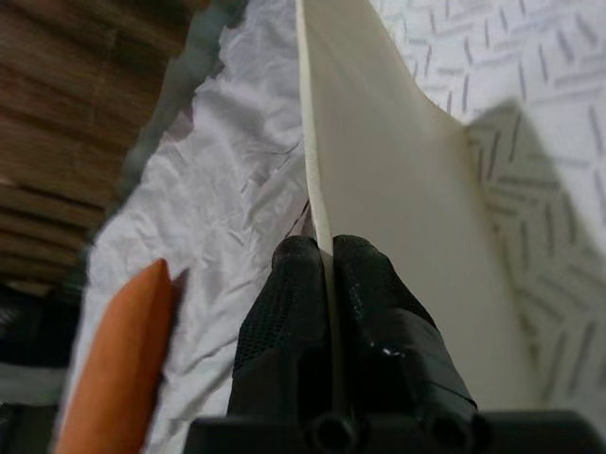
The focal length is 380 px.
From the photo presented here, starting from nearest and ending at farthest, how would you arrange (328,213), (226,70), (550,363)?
1. (328,213)
2. (550,363)
3. (226,70)

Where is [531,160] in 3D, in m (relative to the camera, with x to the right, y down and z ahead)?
(0.150, -0.042, 0.251)

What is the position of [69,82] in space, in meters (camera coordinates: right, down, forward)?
(-0.509, -0.309, 0.836)

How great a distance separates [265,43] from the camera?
0.708 m

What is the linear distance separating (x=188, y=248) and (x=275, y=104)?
1.103 feet

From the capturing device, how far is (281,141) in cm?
52.0

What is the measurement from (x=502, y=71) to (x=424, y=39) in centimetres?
12.0

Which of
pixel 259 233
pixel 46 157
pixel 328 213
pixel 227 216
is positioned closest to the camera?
pixel 328 213

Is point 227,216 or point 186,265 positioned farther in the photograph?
point 186,265

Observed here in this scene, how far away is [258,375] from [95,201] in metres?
1.254

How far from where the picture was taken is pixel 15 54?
31.18 inches

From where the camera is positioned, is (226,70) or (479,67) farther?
(226,70)

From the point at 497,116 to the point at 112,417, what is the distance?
0.620 metres

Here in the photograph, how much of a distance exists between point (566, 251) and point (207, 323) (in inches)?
13.79

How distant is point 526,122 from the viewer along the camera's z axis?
262mm

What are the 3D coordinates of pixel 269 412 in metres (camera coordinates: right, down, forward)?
(-0.005, 0.031, 0.063)

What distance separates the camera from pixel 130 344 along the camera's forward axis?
2.015 feet

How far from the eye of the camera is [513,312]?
0.743ft

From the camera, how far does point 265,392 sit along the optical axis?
6.5 centimetres

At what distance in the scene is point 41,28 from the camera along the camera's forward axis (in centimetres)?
77.2

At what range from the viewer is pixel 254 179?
499mm

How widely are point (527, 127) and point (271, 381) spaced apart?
269mm

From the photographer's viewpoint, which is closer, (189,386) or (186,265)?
(189,386)
